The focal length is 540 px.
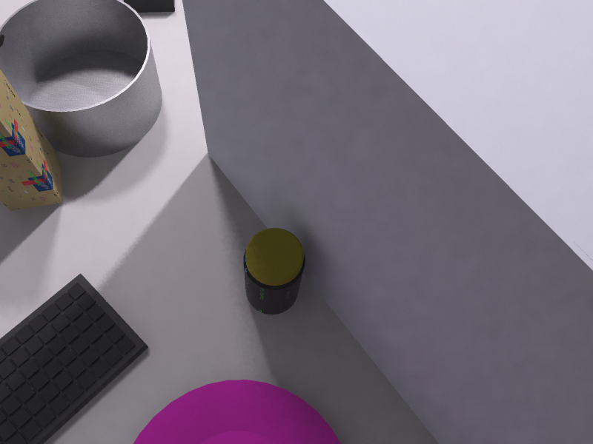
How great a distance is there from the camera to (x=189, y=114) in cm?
80.4

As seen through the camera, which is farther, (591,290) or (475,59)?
(475,59)

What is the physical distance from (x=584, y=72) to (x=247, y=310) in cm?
48.6

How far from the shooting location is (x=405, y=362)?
575 millimetres

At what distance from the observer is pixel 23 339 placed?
64.2 cm

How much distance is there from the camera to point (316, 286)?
698 millimetres

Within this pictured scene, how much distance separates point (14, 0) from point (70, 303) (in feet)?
1.752

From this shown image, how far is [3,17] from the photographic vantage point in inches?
33.63

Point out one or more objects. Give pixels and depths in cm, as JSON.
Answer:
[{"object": "jar", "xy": [273, 270], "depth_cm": 57.0}, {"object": "pot", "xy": [83, 73], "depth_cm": 81.6}]

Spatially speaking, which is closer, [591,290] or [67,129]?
[591,290]

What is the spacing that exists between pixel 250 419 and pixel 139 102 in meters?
0.432

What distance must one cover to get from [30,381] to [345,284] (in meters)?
0.381

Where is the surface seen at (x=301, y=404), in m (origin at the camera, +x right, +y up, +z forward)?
(0.006, -0.215, 0.635)

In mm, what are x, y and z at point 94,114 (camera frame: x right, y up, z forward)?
(-254, 136, 676)

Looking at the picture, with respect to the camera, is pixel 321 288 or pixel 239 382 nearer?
pixel 239 382

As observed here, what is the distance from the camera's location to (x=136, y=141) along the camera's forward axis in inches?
30.55

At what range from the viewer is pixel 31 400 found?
61.5 centimetres

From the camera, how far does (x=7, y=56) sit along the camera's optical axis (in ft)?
2.377
